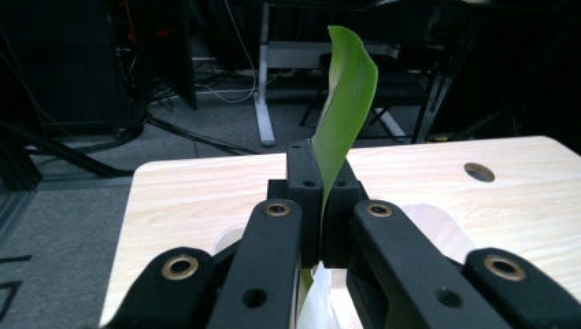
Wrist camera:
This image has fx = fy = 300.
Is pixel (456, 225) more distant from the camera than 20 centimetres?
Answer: Yes
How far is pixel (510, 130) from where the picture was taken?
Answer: 136.5 centimetres
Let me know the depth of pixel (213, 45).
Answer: 189.2 centimetres
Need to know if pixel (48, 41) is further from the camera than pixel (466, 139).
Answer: No
